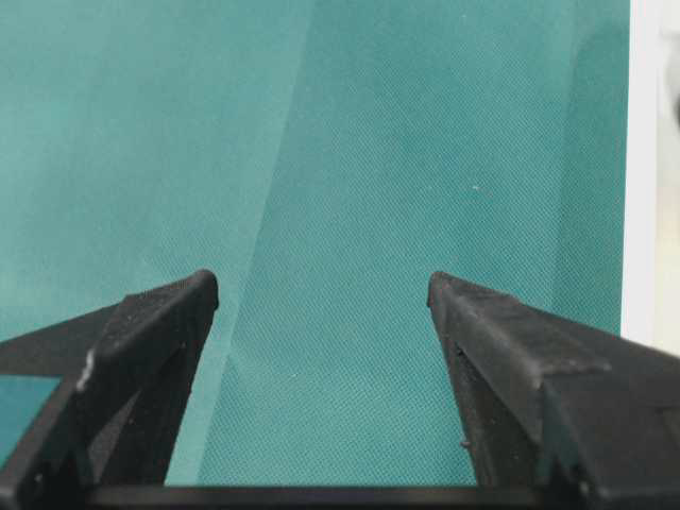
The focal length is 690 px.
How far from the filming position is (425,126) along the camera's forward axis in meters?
0.297

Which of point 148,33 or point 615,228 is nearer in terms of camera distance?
point 615,228

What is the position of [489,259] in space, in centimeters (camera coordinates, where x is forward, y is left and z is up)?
(27.7, -6.2, 0.2)

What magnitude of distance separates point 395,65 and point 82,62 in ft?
0.455

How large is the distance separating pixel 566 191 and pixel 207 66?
6.47 inches

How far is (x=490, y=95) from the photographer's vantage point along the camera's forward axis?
0.994ft

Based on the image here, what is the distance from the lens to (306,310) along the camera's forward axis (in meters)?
0.269

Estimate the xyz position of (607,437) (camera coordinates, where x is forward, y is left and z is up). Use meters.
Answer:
(0.080, -0.032, -0.020)

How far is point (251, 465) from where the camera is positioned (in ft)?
0.818

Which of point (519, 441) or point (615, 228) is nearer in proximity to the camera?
point (519, 441)

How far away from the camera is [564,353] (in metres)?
0.098

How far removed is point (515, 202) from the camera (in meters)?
0.286

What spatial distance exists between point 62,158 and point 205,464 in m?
0.140

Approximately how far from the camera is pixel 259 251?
277 mm

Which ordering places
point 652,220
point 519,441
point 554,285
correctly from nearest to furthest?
point 519,441 → point 652,220 → point 554,285

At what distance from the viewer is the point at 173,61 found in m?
0.306

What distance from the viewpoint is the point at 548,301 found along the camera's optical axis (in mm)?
272

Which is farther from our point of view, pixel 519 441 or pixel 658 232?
pixel 658 232

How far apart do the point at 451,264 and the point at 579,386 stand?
0.189 m

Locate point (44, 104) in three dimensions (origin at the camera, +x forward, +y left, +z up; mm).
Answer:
(297, 126, 69)

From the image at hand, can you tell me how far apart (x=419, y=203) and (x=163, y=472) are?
18.0cm

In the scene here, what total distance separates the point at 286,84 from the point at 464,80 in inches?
3.10

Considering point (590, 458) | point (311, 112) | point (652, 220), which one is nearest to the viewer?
point (590, 458)
